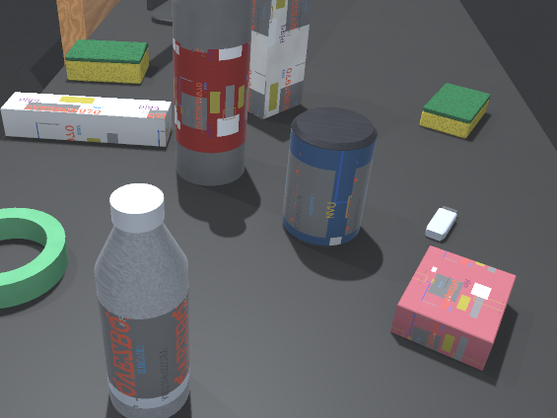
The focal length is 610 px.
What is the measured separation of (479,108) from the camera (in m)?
0.778

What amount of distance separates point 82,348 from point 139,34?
2.217 feet

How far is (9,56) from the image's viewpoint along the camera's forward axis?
2442 mm

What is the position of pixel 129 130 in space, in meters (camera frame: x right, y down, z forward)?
(-0.170, -0.090, 0.691)

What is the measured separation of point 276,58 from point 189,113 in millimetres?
185

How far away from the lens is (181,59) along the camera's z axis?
573 mm

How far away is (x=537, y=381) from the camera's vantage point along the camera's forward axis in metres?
0.470

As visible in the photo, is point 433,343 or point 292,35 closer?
point 433,343

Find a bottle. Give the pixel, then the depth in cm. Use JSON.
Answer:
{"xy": [144, 308], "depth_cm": 34.7}

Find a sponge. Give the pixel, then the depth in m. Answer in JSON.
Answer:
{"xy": [454, 110], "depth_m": 0.768}

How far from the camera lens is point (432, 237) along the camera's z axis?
598mm

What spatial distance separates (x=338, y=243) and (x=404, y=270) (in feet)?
0.203

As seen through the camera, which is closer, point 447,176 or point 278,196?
point 278,196

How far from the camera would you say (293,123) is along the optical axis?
54.0cm

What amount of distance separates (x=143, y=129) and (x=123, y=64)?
17.7cm

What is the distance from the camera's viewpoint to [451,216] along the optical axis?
0.615 metres

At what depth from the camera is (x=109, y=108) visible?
692 mm

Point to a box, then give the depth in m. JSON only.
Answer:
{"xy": [453, 306], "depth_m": 0.482}

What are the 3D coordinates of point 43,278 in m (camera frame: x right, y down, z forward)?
(-0.192, 0.057, 0.489)

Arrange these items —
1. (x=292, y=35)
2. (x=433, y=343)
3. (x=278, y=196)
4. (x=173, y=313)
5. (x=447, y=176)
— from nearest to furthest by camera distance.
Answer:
1. (x=173, y=313)
2. (x=433, y=343)
3. (x=278, y=196)
4. (x=447, y=176)
5. (x=292, y=35)
